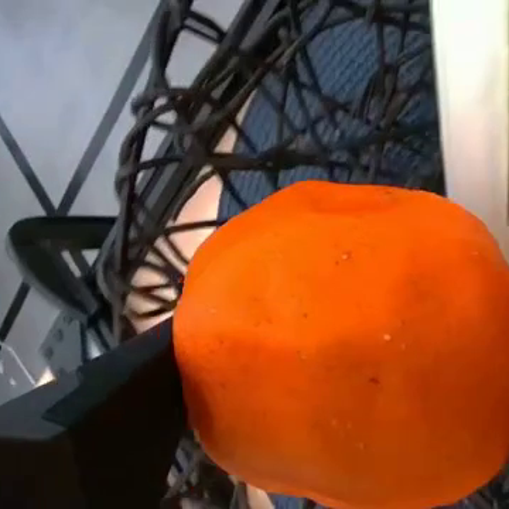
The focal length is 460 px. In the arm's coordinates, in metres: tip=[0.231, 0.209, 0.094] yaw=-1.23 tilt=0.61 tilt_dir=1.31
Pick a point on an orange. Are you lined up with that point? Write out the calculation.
Orange: pixel (358, 340)
Going straight down, the gripper lands at: (352, 338)
Gap right in the image ≈ 0.016 m
Gap up in the image ≈ 0.007 m
Image right, in the arm's axes = (cos(yaw), sin(yaw)) = (cos(-1.23), sin(-1.23)) = (0.334, -0.942)
Image up, in the arm's axes = (-sin(yaw), cos(yaw)) = (0.942, 0.334)
Move = gap right * image right + gap up * image up = 0.016 * (0.334, -0.942) + 0.007 * (0.942, 0.334) = (0.012, -0.013) m
Target = tip + move = (0.231, 0.209) + (0.012, -0.013) = (0.243, 0.196) m
Distance to move = sqrt(0.012^2 + (-0.013)^2) = 0.018 m
Lined up (within 0.02 m)? 0.018 < 0.02, so yes
